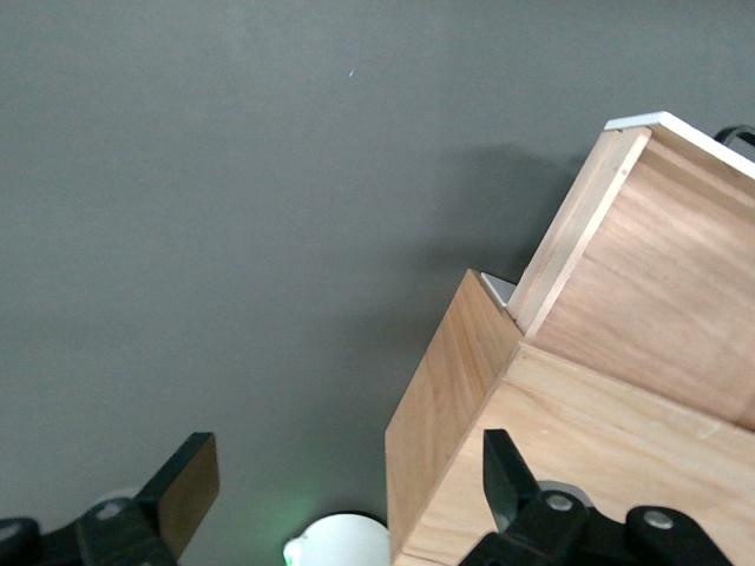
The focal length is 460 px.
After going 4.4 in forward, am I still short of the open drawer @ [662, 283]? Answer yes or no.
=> yes
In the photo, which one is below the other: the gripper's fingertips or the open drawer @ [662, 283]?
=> the gripper's fingertips
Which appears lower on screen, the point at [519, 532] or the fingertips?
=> the point at [519, 532]
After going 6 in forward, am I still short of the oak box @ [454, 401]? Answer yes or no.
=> yes
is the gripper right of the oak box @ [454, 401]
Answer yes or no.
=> no
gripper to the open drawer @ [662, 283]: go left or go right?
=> right
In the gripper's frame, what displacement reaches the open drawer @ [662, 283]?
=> right: 11.0 in / up: 1.7 in / forward: 10.9 in
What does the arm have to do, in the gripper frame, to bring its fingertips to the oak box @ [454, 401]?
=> right: 3.1 in / down: 2.7 in / forward: 10.4 in
